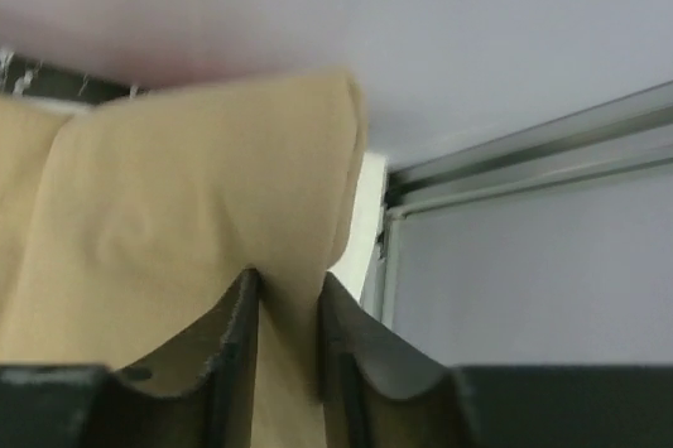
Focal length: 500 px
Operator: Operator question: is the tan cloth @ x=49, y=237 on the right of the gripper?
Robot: Nope
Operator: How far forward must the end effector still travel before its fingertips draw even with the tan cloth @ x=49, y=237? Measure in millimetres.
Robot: 29
